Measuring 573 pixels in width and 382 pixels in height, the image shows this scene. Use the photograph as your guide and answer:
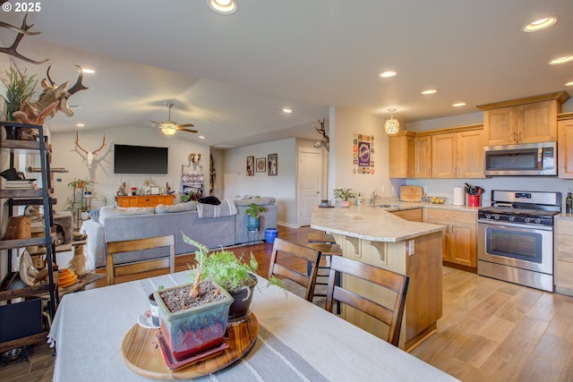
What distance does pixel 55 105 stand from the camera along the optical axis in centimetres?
209

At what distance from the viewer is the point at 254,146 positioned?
9.01 meters

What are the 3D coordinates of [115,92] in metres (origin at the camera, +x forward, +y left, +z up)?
(4.59, 2.76, 1.60)

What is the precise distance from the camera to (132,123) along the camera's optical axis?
25.5 feet

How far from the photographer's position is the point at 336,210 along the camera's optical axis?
348 cm

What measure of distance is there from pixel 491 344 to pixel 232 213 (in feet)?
12.8

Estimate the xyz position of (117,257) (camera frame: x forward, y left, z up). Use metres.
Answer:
(4.02, 2.39, -0.94)

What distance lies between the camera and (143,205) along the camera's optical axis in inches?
317

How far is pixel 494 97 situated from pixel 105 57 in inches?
182

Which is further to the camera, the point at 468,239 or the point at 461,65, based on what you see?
the point at 468,239

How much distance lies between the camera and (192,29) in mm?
2018

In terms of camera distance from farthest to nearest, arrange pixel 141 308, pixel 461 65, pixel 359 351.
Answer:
pixel 461 65, pixel 141 308, pixel 359 351

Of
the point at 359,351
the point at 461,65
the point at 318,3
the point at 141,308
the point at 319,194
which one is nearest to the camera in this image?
the point at 359,351

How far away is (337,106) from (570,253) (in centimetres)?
320

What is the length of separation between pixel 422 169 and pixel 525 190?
54.1 inches

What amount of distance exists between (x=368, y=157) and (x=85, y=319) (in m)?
4.22

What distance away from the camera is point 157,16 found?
186 centimetres

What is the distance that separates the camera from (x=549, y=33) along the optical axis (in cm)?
203

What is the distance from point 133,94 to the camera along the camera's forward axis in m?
4.90

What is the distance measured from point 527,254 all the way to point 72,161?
943 centimetres

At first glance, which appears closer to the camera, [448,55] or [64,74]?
[448,55]

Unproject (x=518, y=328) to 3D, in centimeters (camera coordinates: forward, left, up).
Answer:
(243, -200, -119)

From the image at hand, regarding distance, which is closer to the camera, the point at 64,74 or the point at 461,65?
the point at 461,65
